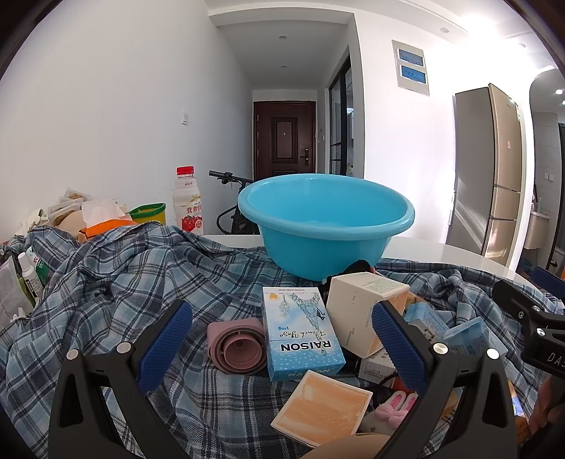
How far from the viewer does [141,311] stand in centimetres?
21.6

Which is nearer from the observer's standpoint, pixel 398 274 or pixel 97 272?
pixel 97 272

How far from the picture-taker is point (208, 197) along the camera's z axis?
1.789 m

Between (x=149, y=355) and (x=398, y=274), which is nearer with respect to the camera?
(x=149, y=355)

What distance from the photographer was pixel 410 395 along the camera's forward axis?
116mm

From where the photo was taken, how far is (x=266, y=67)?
2532 millimetres

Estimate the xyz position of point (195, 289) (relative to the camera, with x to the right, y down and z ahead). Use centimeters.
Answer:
(-11.7, 6.8, 27.0)

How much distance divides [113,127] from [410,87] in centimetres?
200.2

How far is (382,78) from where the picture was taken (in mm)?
1227

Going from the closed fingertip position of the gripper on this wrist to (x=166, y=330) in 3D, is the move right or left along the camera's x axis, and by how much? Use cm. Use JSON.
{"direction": "left", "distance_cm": 5.0}

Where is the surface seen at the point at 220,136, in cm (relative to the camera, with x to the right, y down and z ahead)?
(-63.6, -104.6, 199.7)

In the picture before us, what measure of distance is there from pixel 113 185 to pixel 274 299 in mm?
850

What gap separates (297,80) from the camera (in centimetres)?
308.6

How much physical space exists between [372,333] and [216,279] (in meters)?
0.250

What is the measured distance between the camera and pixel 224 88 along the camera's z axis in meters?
1.904

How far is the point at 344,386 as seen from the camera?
11.7 cm

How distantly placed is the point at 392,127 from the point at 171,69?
1.608 meters

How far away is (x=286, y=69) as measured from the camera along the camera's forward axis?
101.99 inches

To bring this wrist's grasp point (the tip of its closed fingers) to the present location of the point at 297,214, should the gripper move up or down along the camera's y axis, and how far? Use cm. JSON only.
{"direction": "up", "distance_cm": 9.0}

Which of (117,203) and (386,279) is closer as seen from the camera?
(386,279)

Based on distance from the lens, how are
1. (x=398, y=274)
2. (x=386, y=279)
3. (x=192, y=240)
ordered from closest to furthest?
1. (x=386, y=279)
2. (x=398, y=274)
3. (x=192, y=240)

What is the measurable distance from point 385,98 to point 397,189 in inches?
29.44

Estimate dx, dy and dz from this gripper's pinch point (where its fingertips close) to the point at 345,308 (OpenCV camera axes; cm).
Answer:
(5.4, 2.5, 4.3)

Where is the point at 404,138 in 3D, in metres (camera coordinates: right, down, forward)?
(0.970, -0.794, 1.392)

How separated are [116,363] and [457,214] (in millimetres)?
2169

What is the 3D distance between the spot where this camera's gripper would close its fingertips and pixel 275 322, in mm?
51

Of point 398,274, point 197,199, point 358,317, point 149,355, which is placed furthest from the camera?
point 197,199
